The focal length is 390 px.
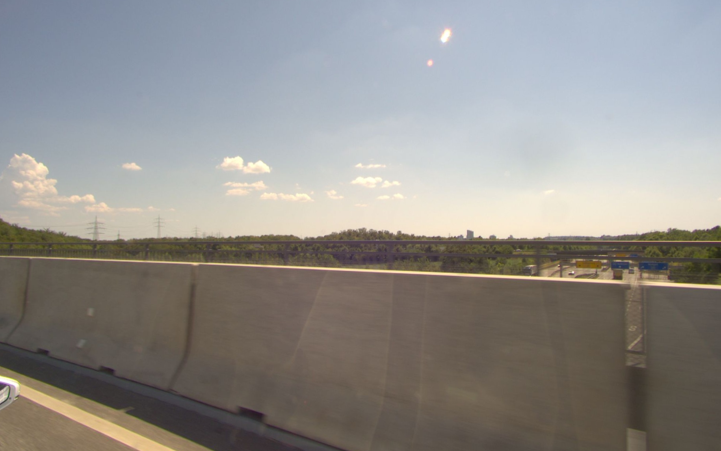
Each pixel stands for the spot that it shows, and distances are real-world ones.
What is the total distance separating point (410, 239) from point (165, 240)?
590 centimetres

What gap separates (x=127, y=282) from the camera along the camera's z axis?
14.0 feet

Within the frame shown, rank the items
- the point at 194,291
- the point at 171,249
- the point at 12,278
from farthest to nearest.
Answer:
the point at 171,249
the point at 12,278
the point at 194,291

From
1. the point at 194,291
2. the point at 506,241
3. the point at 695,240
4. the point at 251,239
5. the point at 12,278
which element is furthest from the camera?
the point at 251,239

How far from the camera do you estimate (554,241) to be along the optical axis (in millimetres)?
4772

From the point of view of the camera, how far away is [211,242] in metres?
8.10

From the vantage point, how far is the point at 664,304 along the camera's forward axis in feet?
13.6

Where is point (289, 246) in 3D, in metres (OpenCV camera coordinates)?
(-1.29, 0.38, 7.05)

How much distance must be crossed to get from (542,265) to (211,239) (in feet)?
20.5

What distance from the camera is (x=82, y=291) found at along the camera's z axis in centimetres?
467

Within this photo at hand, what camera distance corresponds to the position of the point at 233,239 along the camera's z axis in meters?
7.66

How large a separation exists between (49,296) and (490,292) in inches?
230

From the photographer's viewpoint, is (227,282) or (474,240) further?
(474,240)

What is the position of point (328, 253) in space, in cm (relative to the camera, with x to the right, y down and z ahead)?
(-54, 45, 655)

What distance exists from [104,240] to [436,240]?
8.64 m

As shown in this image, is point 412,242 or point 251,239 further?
point 251,239

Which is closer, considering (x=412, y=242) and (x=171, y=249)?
(x=412, y=242)

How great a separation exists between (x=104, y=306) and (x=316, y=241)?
3.20m

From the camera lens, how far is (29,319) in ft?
17.2

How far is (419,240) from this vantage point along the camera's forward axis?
5.69m

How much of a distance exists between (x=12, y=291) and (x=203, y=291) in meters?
4.08

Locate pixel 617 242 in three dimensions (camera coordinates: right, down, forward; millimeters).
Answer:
(2942, 190, 4417)

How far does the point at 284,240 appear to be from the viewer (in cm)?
703
